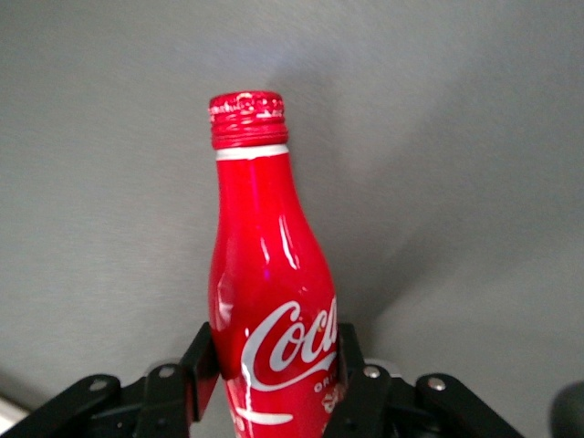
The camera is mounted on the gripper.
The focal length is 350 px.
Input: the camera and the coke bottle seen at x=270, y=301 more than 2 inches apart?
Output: Yes
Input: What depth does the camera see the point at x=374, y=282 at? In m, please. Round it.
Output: 0.17 metres
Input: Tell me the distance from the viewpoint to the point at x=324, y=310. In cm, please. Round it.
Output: 12 centimetres
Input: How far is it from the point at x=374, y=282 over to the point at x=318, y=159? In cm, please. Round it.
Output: 7 centimetres
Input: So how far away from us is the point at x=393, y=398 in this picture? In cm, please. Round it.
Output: 10 centimetres
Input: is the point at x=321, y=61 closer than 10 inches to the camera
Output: Yes
